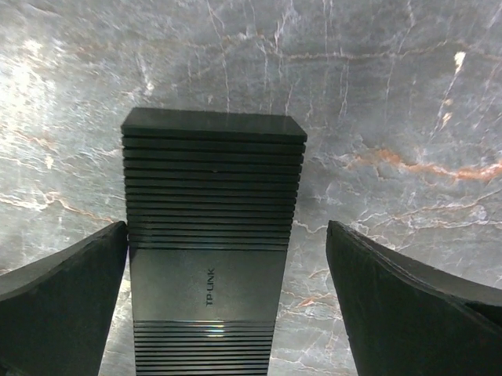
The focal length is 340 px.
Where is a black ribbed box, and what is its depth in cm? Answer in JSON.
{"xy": [212, 162], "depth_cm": 12.2}
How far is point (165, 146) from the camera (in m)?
0.12
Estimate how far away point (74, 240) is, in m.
0.16
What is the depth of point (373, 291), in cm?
10.0
